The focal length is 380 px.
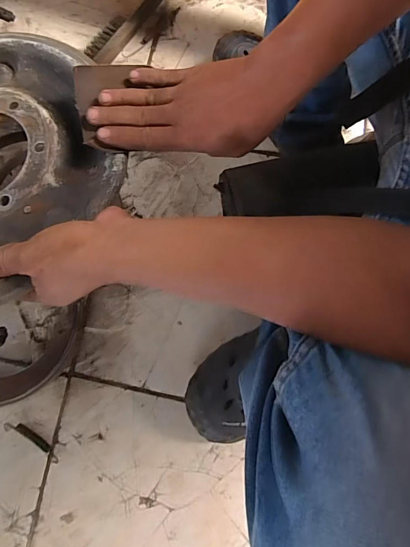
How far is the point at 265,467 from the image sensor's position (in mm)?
258

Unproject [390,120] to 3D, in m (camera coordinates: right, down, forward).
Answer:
(0.184, -0.156, 0.354)

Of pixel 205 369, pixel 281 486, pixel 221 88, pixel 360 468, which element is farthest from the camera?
pixel 205 369

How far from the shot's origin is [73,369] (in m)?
0.648

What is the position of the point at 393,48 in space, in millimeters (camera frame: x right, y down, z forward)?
(173, -208, 311)

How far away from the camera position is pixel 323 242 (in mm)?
256

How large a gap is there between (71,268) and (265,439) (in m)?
0.169

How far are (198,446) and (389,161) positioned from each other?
492mm

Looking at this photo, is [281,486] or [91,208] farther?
[91,208]

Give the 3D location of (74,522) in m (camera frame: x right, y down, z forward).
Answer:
(-0.186, 0.326, 0.658)

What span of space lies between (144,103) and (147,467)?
54.3 cm

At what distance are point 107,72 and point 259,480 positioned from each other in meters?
0.333

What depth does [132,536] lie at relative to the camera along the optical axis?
0.661m

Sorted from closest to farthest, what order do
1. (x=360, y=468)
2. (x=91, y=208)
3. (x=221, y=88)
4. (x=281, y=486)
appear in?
(x=360, y=468), (x=281, y=486), (x=221, y=88), (x=91, y=208)

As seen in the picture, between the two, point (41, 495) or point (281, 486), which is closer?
point (281, 486)

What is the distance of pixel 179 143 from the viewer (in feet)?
1.015

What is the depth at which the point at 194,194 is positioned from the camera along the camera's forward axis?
640 millimetres

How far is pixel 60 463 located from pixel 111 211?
1.592ft

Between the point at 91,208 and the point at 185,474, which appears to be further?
the point at 185,474

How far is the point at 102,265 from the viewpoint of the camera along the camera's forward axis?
0.915ft

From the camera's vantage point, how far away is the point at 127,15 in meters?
0.632

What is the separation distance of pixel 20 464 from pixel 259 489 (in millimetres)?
515

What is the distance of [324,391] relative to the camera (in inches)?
9.67
